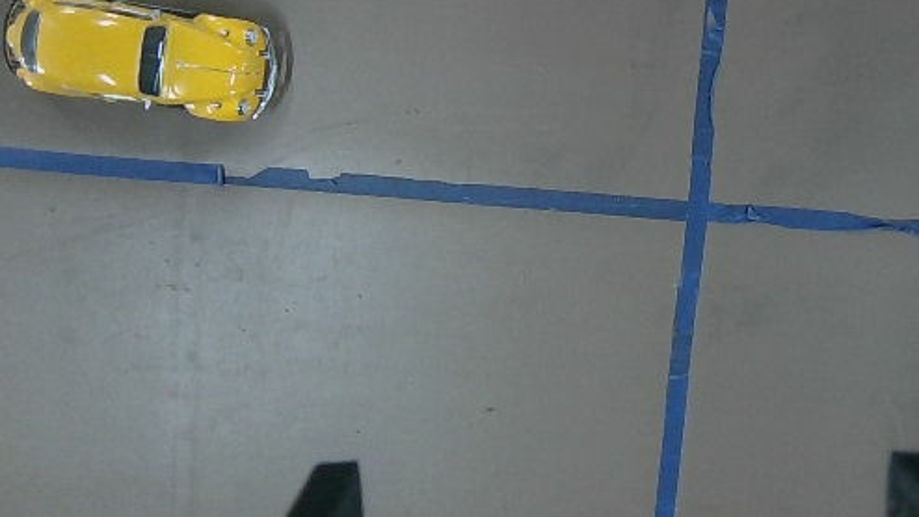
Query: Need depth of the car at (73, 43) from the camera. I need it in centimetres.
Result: 37.5 centimetres
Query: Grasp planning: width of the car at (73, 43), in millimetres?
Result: 45 millimetres
